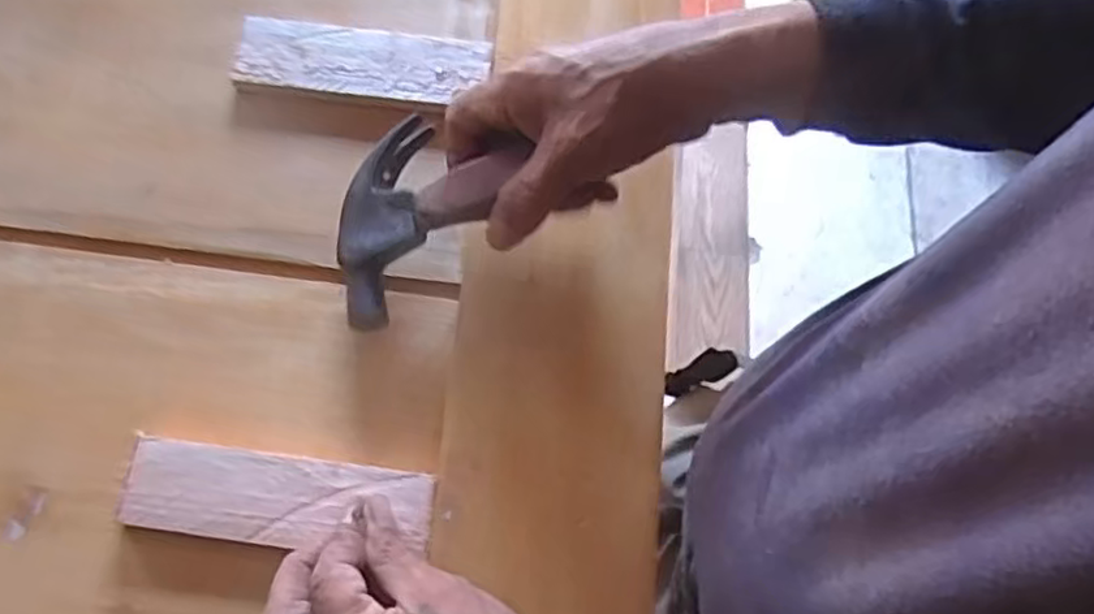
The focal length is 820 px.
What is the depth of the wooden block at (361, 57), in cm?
50.6
